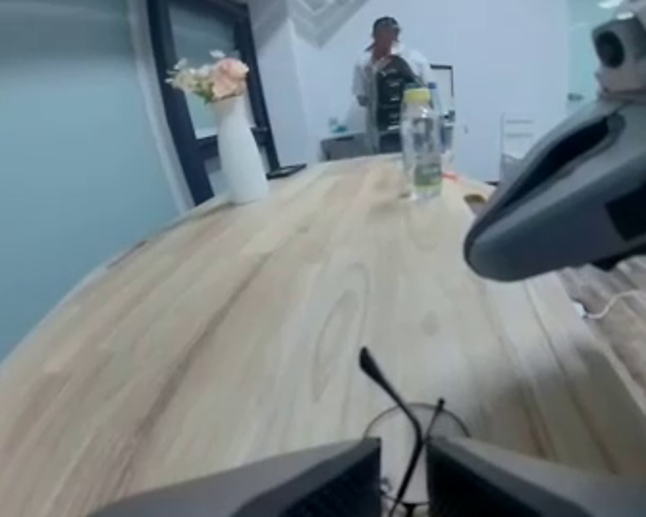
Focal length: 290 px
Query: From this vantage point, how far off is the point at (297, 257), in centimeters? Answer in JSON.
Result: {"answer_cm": 35.0}
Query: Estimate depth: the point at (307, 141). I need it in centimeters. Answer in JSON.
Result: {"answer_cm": 204.0}
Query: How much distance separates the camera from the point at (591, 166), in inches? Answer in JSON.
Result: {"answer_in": 2.9}
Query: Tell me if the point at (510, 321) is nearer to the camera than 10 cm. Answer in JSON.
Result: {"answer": false}
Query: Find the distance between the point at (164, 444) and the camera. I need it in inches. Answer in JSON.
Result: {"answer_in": 6.1}
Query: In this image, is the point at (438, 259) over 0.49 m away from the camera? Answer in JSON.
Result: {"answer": false}
